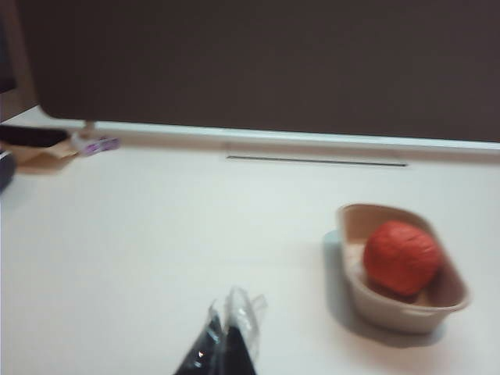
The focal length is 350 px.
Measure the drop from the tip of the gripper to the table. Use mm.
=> 190
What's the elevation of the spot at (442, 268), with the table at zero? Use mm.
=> 39
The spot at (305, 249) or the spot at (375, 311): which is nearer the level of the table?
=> spot at (305, 249)
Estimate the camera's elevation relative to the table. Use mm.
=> 266
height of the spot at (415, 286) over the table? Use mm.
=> 32
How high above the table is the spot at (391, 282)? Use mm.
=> 31
